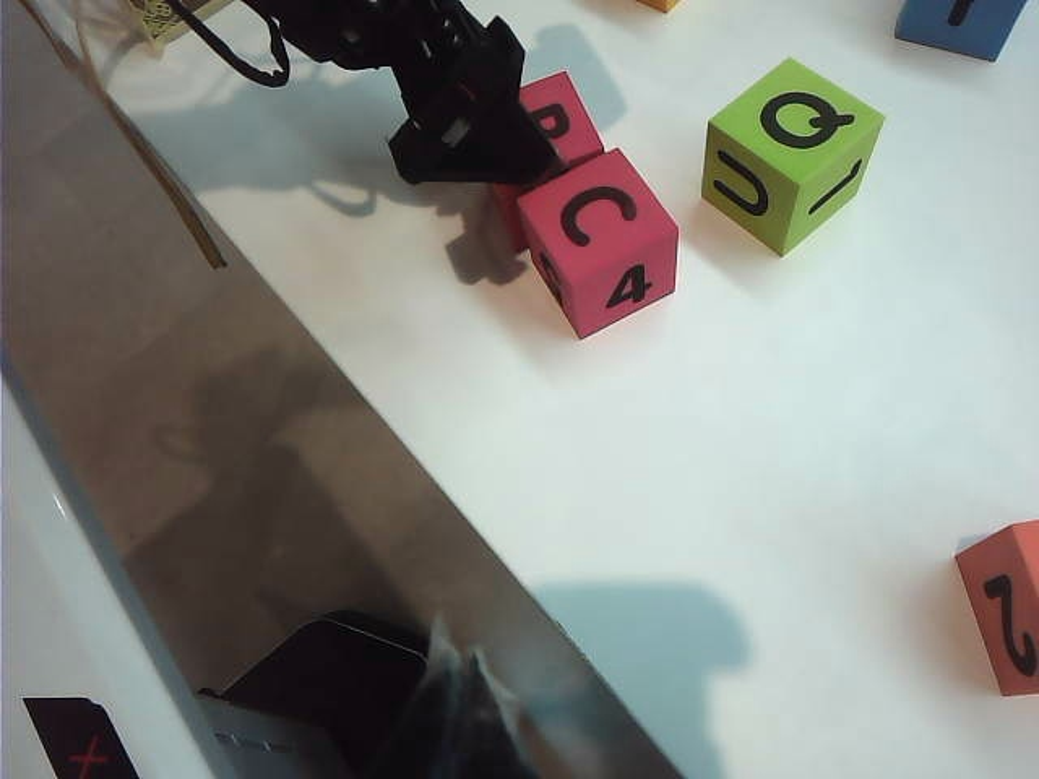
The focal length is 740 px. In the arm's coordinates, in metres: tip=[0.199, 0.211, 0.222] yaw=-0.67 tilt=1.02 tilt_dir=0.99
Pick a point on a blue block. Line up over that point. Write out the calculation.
Blue block: at (971, 28)
Where the gripper would land: (583, 728)
Gap right in the image ≈ 0.196 m
Gap up in the image ≈ 0.312 m
Image right, in the arm's axes = (cos(yaw), sin(yaw)) = (cos(-0.67), sin(-0.67)) = (0.784, -0.621)
Image up, in the arm's axes = (-sin(yaw), cos(yaw)) = (0.621, 0.784)
Move = gap right × image right + gap up × image up = 0.196 × (0.784, -0.621) + 0.312 × (0.621, 0.784) = (0.347, 0.123) m
New position = tip + move = (0.199, 0.211) + (0.347, 0.123) = (0.546, 0.334) m
Length of the move = √(0.347² + 0.123²) = 0.368 m
Lined up before the move (within 0.02 m)? 0.368 ≥ 0.02, so no
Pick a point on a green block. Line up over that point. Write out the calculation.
Green block: at (791, 145)
Where the gripper would land: (583, 728)
Gap right in the image ≈ 0.093 m
Gap up in the image ≈ 0.219 m
Image right, in the arm's axes = (cos(yaw), sin(yaw)) = (cos(-0.67), sin(-0.67)) = (0.784, -0.621)
Image up, in the arm's axes = (-sin(yaw), cos(yaw)) = (0.621, 0.784)
Move = gap right × image right + gap up × image up = 0.093 × (0.784, -0.621) + 0.219 × (0.621, 0.784) = (0.209, 0.114) m
New position = tip + move = (0.199, 0.211) + (0.209, 0.114) = (0.408, 0.325) m
Length of the move = √(0.209² + 0.114²) = 0.238 m
Lined up before the move (within 0.02 m)? 0.238 ≥ 0.02, so no
